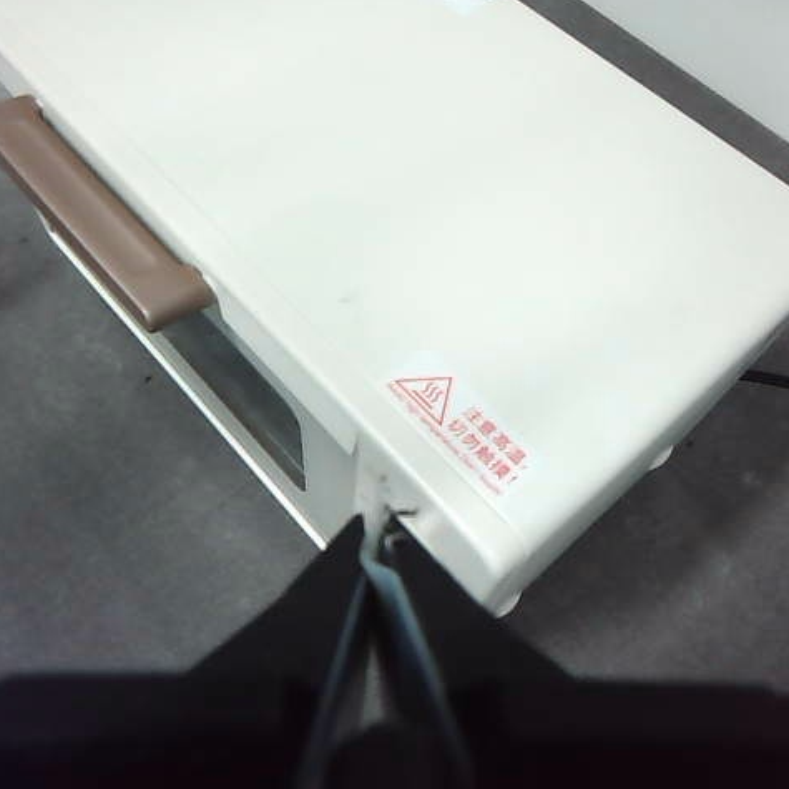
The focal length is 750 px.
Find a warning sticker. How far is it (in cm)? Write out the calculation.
Location: (465, 424)
Edges: (412, 372), (520, 480)
Size in the image = sqrt((520 - 412)**2 + (480 - 372)**2) = 153 px
Actual size ~ 4.8 cm
Depth = focal length * actual size / size in the image = 750 * 4.8 / 153 = 23.5 cm
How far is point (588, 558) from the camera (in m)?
0.42
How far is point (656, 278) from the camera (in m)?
0.26
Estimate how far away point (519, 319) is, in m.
0.25
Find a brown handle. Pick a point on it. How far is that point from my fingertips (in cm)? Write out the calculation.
Where the fingertips would meet: pixel (376, 532), depth ~ 13.4 cm
Brown handle: pixel (161, 289), depth ~ 26.4 cm
Forward = object depth - fingertip depth = 26.4 - 13.4 = 13.0 cm
Right of the fingertips ~ -7.6 cm
Down from the fingertips ~ -6.1 cm
Total distance = sqrt(forward**2 + right**2 + down**2) = sqrt(13.0**2 + (-7.6)**2 + (-6.1)**2) = 16.2 cm
